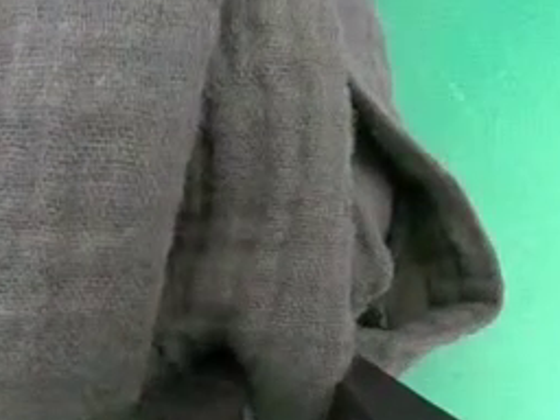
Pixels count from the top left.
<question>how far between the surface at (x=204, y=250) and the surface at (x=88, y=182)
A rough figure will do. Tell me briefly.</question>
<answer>Just about 2 cm.</answer>
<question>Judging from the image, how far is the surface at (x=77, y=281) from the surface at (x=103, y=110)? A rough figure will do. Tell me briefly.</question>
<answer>About 2 cm apart.</answer>
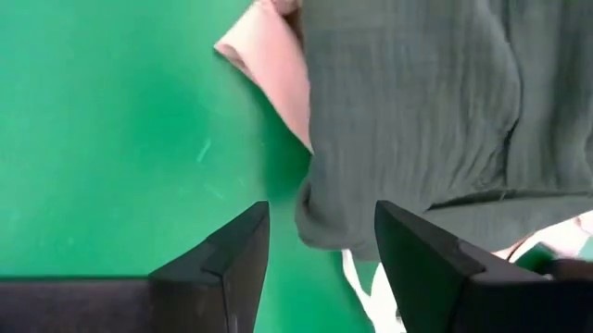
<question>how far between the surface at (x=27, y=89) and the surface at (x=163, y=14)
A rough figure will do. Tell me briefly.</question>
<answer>Just about 9 cm.</answer>
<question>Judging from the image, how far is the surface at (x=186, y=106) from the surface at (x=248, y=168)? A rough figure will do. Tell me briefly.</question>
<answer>About 6 cm apart.</answer>
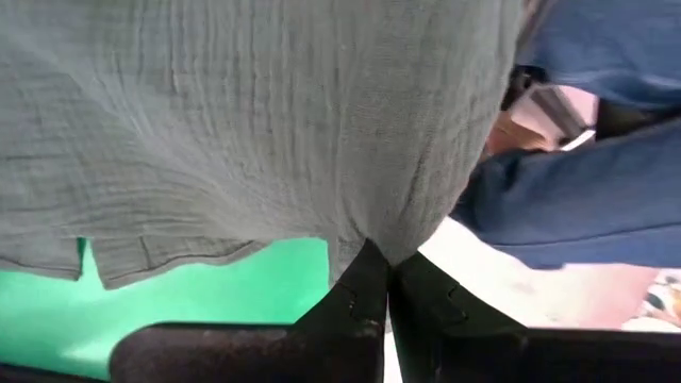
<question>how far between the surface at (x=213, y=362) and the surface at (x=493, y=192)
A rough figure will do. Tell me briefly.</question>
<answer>Just about 49 cm.</answer>
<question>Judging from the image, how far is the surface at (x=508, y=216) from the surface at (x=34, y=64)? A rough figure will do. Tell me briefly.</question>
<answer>About 48 cm apart.</answer>
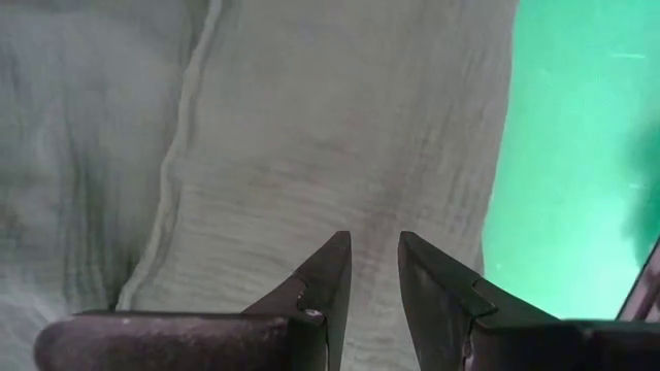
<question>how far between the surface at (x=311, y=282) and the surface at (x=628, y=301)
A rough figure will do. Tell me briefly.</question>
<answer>Just about 22 cm.</answer>
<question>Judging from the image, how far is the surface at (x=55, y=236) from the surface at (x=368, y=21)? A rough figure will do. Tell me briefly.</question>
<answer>About 21 cm apart.</answer>
